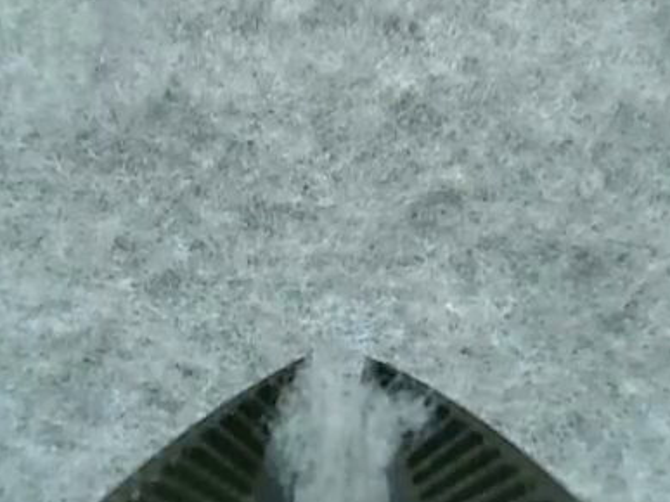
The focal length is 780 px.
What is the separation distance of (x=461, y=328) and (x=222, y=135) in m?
0.06

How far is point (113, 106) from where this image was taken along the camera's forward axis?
0.474ft

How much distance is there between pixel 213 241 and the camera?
0.14 m

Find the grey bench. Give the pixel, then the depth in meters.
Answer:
[359, 57], 0.141 meters

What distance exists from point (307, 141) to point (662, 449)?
81mm

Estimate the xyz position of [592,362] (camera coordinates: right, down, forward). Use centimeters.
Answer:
(4.4, 1.9, 13.2)

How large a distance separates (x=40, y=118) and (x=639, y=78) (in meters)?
0.11

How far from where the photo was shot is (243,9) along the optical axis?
0.473 feet

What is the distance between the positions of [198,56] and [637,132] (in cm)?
8.0

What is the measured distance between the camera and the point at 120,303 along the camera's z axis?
0.14 meters

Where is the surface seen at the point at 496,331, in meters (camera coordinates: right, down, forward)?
(0.028, 0.014, 0.134)

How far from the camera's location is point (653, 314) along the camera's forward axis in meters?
0.13

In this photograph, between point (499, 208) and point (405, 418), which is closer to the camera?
point (405, 418)

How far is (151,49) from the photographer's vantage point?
14.5 centimetres

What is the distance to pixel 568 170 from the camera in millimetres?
136

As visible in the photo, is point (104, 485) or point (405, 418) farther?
point (104, 485)

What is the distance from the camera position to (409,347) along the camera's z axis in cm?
13.5
